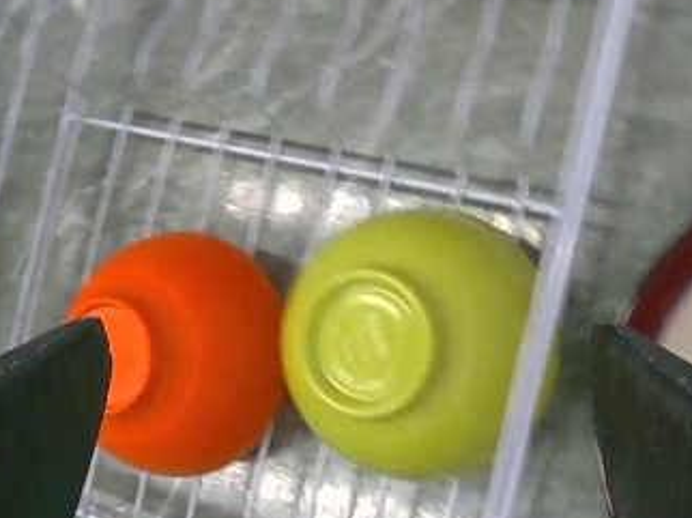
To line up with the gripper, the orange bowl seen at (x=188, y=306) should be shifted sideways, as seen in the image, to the right.
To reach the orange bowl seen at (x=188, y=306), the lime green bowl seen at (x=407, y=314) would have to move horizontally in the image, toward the left.
